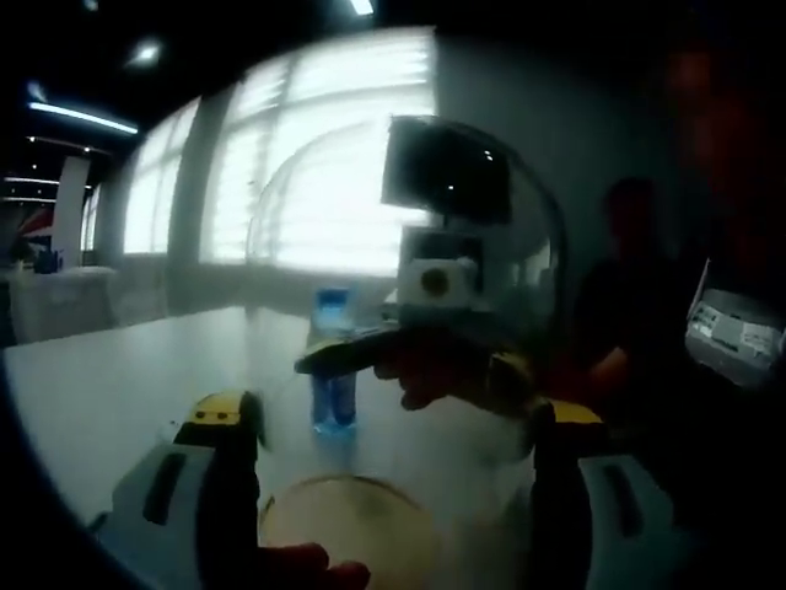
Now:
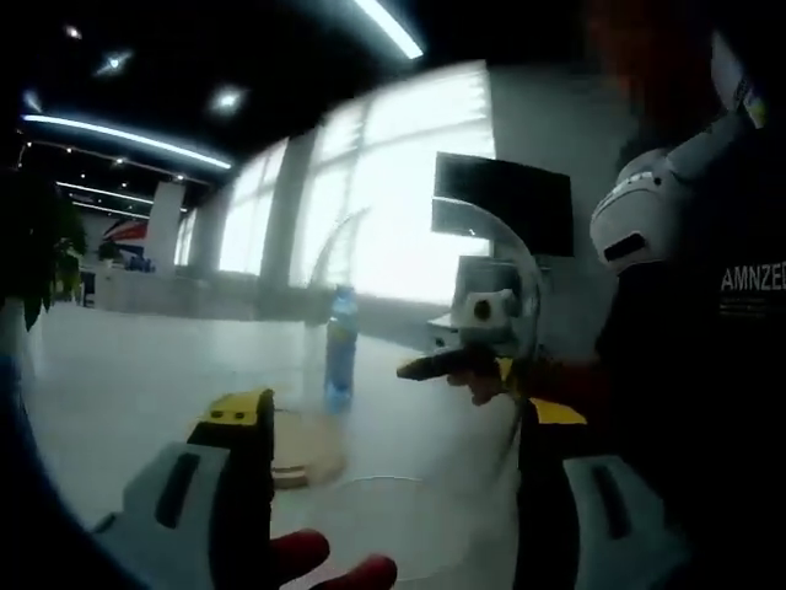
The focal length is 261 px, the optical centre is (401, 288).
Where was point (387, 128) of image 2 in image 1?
[315, 86]
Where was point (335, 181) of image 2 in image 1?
[251, 142]
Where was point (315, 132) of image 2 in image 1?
[232, 89]
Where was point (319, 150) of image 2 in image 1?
[235, 109]
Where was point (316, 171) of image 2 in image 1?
[229, 132]
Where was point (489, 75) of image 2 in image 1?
[437, 41]
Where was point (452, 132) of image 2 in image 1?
[390, 93]
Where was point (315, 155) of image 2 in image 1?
[229, 114]
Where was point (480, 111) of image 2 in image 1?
[423, 76]
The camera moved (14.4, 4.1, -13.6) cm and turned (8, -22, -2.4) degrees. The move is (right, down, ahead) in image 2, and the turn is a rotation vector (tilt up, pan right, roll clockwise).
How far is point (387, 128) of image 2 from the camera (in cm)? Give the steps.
In image 1: (315, 86)
Lens distortion: too large to triangulate
Depth ≈ 178.0 cm
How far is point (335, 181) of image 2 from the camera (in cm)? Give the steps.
In image 1: (251, 142)
Lens distortion: too large to triangulate
Depth ≈ 203.9 cm
